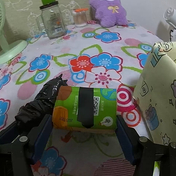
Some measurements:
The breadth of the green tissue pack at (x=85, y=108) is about 0.067 metres.
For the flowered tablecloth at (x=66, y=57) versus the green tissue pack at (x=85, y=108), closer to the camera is the green tissue pack.
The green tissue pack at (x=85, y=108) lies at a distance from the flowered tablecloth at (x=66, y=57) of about 0.192 metres.
